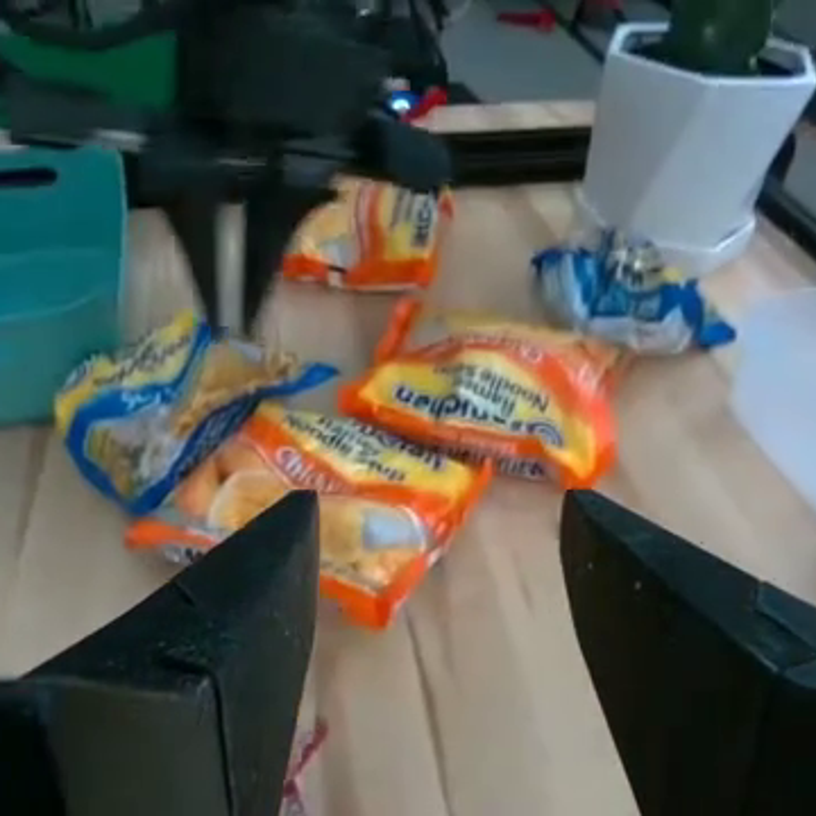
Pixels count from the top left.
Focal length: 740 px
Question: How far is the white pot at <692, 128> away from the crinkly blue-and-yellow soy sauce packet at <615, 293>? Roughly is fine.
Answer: 12 cm

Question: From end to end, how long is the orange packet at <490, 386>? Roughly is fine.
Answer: 13 cm

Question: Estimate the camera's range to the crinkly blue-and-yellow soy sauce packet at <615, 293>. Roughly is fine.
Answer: 43 cm

